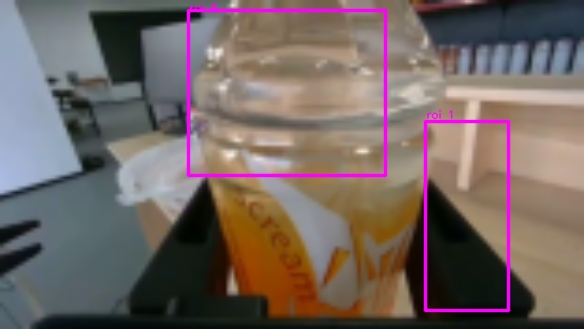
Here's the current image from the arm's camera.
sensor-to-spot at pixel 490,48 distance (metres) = 1.86
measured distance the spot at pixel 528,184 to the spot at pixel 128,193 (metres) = 0.76
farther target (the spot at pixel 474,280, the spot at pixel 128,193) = spot at pixel 128,193
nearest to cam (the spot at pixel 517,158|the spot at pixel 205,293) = spot at pixel 205,293
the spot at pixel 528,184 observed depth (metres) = 0.54
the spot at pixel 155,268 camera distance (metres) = 0.08
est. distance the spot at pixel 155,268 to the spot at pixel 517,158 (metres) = 0.67
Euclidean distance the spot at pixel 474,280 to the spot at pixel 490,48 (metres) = 2.29
